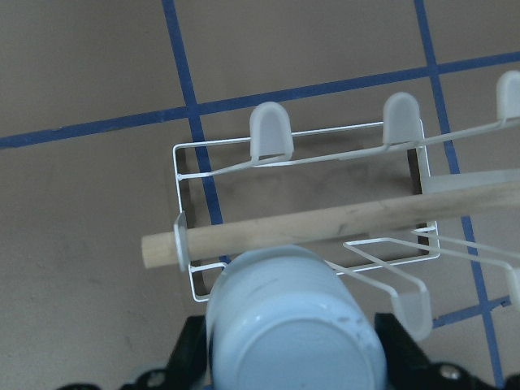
To aim at the wooden dowel at (325, 223), where should the TCP go, across and up or down (centimeters)? right by 1.6, up by 4.5
What move in the gripper's own frame would carry the fingertips to the rack at (284, 134) (centimeters)? left by 0.1, up by 8.4, forward by 2.8
In the camera on the hand, the IKEA cup at (292, 326) is how much up or down from the gripper center line (centimeters)? up by 1.6
Estimate how much forward motion is left before the fingertips come level with the wooden dowel at (325, 223). I need it in centimeters. 0.8
